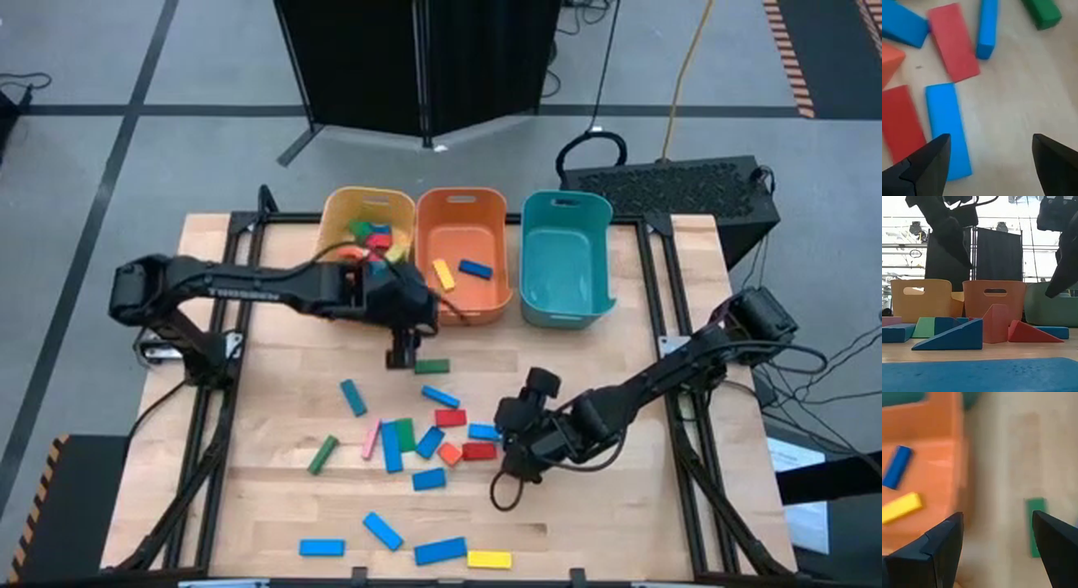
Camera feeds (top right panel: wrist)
Could you estimate how far the red bar @ (898, 120) is from the fingertips of the gripper? I need it in cm. 7.8
